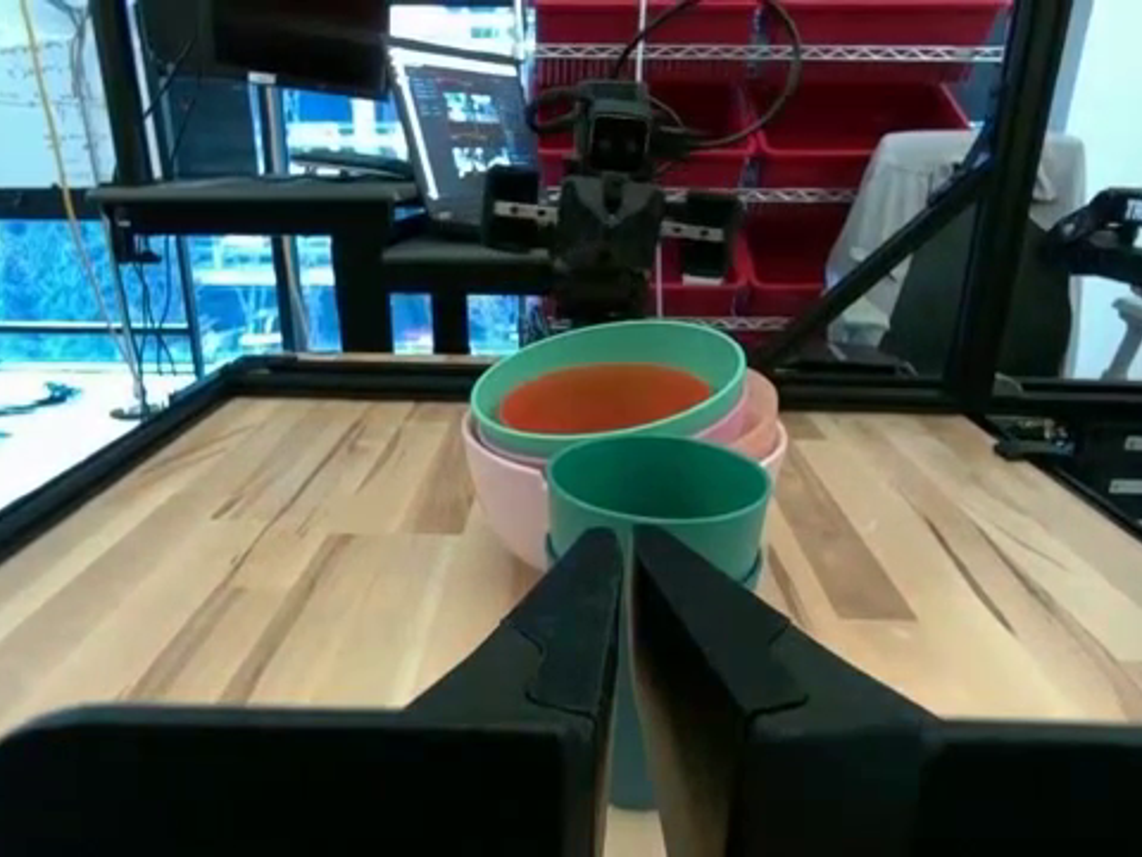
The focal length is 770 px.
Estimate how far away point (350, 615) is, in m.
0.419
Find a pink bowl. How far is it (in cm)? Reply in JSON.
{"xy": [507, 479], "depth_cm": 38.5}
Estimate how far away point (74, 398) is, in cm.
338.8
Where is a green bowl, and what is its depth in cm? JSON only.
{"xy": [688, 346], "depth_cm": 45.9}
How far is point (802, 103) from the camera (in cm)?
205.7
